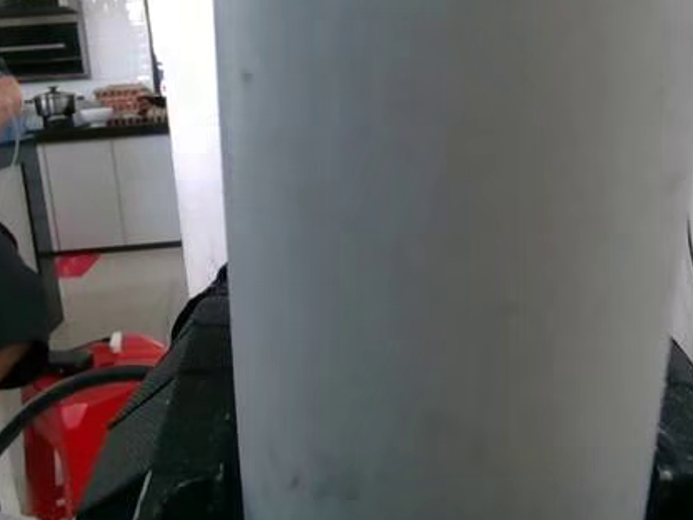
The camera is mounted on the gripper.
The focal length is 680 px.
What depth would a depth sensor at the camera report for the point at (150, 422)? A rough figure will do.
approx. 3 in
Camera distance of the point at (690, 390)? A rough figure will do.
approx. 3 in
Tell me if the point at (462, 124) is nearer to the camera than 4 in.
yes
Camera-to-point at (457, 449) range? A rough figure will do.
approx. 2 in
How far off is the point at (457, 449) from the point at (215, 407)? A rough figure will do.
approx. 1 in
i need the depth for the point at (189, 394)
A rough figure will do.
approx. 3 in
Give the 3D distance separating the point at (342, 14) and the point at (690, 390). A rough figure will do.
approx. 2 in
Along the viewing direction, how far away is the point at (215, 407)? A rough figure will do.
approx. 3 in
